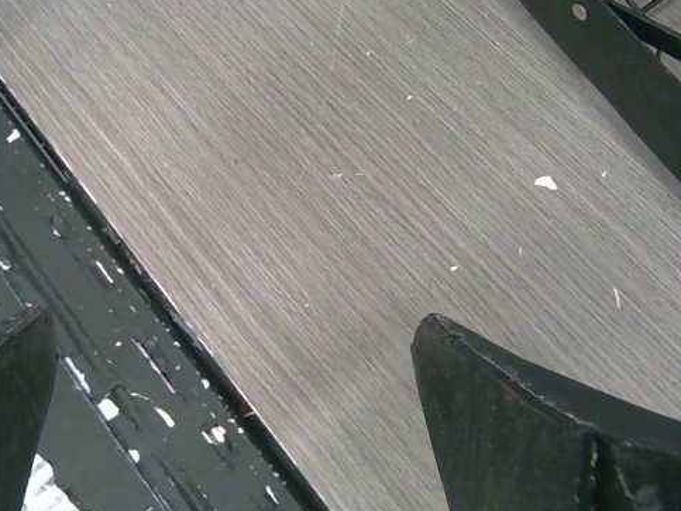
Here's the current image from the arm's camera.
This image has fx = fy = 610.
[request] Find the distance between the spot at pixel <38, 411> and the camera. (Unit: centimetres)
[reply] 13
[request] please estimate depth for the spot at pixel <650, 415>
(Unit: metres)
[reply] 0.09
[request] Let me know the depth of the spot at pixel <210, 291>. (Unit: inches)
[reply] 13
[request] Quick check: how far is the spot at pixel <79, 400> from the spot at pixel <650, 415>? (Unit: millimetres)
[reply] 306
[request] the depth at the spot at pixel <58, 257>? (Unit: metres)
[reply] 0.34
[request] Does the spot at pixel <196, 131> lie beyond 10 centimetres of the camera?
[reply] yep
